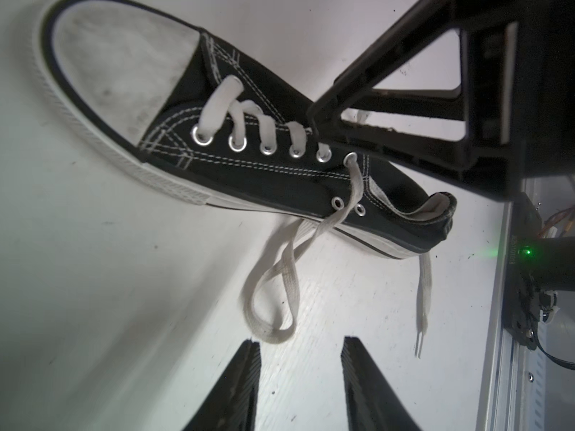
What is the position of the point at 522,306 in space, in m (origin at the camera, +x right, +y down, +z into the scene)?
(0.297, 0.108, 0.285)

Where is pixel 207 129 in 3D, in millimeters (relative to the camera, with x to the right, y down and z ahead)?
(-36, -36, 112)

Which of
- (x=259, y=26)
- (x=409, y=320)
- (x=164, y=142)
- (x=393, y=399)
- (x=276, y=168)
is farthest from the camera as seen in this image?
(x=409, y=320)

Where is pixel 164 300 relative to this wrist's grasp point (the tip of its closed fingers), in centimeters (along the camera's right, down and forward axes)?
(-6.9, -0.8, 3.4)

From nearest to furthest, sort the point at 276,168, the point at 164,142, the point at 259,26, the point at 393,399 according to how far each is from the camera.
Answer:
1. the point at 393,399
2. the point at 164,142
3. the point at 276,168
4. the point at 259,26

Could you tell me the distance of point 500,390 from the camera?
9.97 inches

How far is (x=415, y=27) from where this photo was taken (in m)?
0.069

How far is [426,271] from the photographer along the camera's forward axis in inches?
8.83

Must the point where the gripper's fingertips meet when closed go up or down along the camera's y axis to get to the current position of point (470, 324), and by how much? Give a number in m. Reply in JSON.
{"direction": "down", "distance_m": 0.060}

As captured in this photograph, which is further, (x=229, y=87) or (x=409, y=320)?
(x=409, y=320)

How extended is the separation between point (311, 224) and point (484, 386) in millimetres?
262

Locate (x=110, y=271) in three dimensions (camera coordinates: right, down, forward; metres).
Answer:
(-0.084, 0.025, 0.121)

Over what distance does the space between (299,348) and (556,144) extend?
0.506 feet

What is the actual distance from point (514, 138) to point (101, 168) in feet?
0.552

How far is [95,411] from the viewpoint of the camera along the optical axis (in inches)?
4.44

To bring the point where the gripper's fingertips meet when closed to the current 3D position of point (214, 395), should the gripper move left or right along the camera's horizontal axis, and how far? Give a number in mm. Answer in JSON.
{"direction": "left", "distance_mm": 26}

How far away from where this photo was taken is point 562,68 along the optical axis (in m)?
0.055

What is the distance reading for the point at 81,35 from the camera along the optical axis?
0.101 m

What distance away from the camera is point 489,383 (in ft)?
0.810

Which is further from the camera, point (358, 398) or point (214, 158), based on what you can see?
point (214, 158)

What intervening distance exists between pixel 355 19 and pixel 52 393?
0.326 metres

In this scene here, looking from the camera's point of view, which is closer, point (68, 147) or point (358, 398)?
point (358, 398)

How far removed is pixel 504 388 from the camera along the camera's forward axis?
257mm

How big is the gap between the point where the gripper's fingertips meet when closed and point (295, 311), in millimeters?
66

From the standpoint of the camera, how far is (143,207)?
0.428ft

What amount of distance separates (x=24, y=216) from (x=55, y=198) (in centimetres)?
1.2
